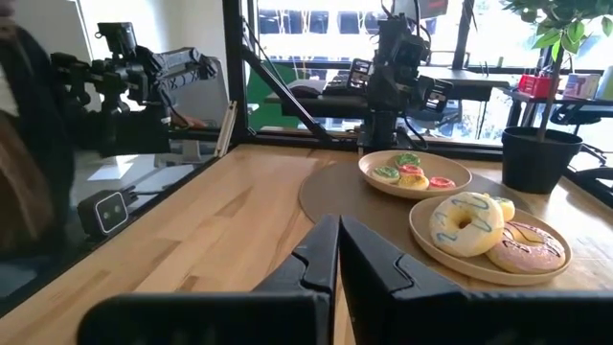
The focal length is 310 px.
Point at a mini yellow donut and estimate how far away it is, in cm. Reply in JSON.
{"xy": [416, 182], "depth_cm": 53.1}
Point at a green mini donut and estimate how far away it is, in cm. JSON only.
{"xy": [386, 173], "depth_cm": 57.3}
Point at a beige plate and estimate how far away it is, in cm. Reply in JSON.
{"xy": [477, 267], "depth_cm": 33.6}
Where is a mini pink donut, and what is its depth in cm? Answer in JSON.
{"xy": [529, 252], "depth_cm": 34.1}
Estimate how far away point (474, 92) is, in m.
1.02
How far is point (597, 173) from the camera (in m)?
0.58
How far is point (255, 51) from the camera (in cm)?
75.8
